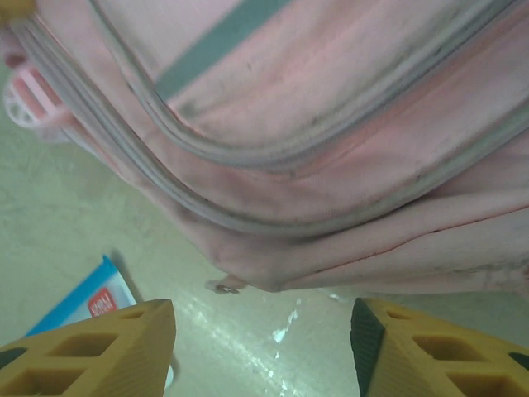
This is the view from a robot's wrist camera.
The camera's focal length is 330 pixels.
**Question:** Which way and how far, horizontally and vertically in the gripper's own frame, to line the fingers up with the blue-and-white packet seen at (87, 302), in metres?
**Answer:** Go 0.113 metres left and 0.080 metres down.

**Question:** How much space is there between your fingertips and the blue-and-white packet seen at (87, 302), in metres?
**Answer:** The gap is 0.162 metres.

